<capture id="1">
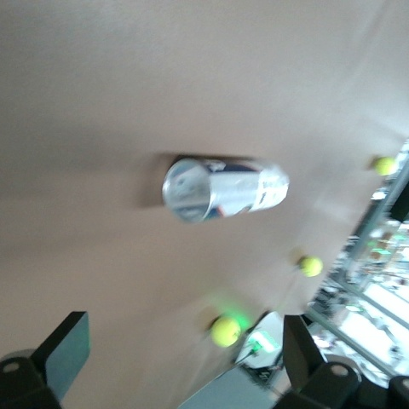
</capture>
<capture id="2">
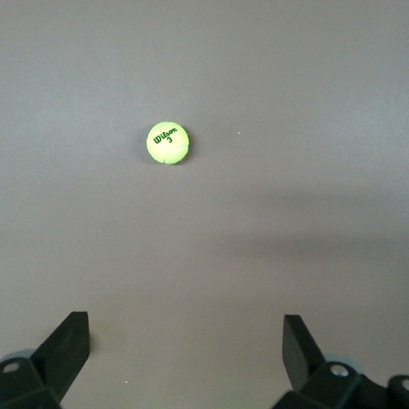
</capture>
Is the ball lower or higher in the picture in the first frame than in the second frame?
Lower
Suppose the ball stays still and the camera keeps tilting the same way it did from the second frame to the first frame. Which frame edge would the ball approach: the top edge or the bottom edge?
The bottom edge
